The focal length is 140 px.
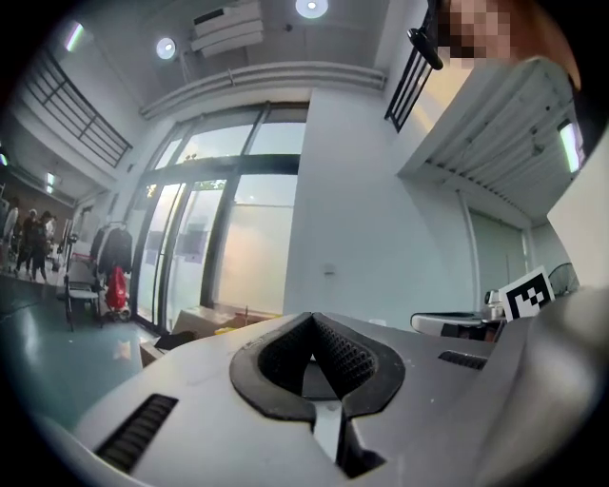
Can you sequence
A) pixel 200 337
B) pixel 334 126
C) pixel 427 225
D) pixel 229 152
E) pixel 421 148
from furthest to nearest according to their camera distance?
pixel 229 152 → pixel 334 126 → pixel 427 225 → pixel 421 148 → pixel 200 337

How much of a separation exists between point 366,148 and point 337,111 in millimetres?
937

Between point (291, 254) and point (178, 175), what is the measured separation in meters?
2.585

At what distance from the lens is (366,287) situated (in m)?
1.187

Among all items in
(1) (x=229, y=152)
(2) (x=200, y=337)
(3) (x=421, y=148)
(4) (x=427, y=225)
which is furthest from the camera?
(1) (x=229, y=152)

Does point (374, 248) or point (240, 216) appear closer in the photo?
point (374, 248)

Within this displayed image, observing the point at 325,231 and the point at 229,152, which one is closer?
the point at 325,231

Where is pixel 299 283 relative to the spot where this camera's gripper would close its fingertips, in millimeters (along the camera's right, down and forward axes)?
(-80, 326, 1084)

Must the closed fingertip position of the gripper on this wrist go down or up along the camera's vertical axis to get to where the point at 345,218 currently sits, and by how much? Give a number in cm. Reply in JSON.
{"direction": "up", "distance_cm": 25.6}

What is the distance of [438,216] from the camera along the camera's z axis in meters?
1.370

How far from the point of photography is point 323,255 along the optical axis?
4.129 ft

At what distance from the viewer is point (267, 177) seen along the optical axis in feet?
6.266

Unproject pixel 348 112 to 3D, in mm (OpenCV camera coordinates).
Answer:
(651, -2025, 1816)

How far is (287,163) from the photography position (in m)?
1.845

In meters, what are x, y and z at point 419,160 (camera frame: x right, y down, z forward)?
(1.217, -0.869, 1.230)

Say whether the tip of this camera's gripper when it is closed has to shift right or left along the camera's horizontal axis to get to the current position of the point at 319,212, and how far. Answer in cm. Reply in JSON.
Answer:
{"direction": "right", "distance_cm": 10.1}

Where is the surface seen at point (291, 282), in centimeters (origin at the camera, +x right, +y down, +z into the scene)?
(-13.7, 37.1, 119.3)

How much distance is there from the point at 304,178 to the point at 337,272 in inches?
39.68

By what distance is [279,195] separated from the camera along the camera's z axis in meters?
1.819

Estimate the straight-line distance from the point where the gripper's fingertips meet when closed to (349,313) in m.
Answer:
1.231

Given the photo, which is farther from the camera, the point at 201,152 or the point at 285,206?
the point at 201,152

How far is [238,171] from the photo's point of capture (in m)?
1.911

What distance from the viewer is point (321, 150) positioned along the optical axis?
1568 millimetres

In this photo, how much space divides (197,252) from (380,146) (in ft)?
9.131

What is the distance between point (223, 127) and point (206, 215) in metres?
2.115

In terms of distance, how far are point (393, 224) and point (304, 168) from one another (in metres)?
1.108

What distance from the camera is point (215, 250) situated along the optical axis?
1.576m
